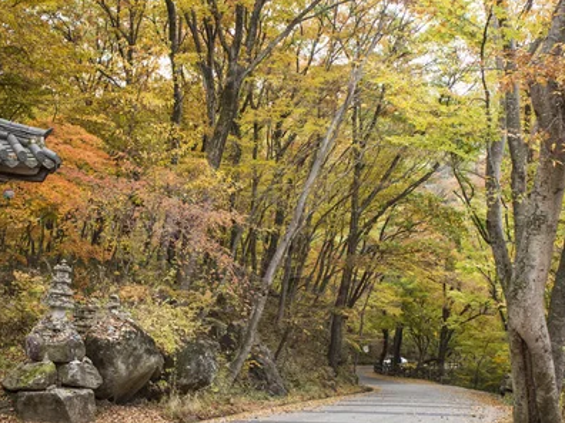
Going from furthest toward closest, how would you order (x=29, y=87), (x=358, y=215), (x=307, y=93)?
(x=358, y=215) > (x=307, y=93) > (x=29, y=87)

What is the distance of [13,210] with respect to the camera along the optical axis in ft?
37.1

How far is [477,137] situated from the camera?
10.3m

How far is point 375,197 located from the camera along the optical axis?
63.1 feet

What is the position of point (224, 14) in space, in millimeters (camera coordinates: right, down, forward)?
(-1321, -4505, 13301)

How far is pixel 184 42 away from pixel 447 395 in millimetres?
14998

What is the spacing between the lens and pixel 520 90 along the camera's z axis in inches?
371

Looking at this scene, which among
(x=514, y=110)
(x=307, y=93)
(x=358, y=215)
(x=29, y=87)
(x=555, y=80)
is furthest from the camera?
(x=358, y=215)

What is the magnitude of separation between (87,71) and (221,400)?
7590 millimetres

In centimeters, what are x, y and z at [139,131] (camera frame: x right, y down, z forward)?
(-342, -191, 1392)

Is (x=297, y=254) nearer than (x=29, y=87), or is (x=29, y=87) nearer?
(x=29, y=87)

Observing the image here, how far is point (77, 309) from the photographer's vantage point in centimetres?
926

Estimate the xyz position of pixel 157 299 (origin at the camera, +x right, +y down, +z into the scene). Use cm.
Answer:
(-242, 172, 1136)

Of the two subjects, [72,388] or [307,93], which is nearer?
[72,388]

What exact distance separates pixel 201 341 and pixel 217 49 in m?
8.66

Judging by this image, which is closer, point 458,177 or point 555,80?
point 555,80

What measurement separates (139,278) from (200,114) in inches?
244

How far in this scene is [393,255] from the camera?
19.2m

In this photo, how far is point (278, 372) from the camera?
16255 millimetres

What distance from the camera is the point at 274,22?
14823 mm

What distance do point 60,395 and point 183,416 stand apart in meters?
2.40

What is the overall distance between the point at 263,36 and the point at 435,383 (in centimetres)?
2139

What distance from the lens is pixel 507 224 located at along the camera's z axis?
521 inches
